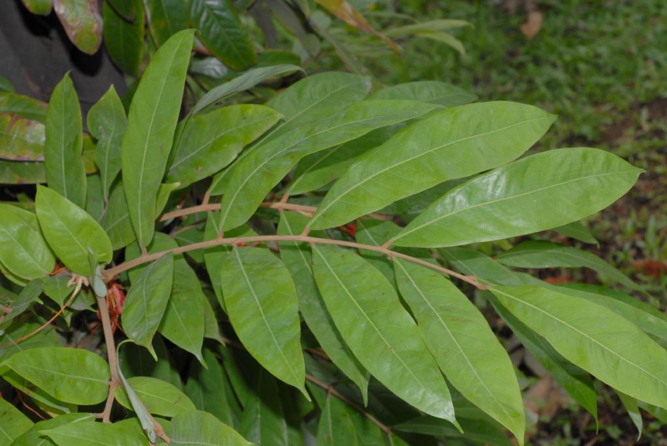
**Question:** If I'm looking through this camera, how far away is the point at (171, 105)? [cm] Digits only.
**Answer:** 55.2

**Question:** How far back from the lens is the green leaflet at (521, 197)? [cm] Digits only.
**Answer:** 51.9

**Question:** Is the point at (273, 292) more distant from the camera than 100 centimeters?
**Answer:** no

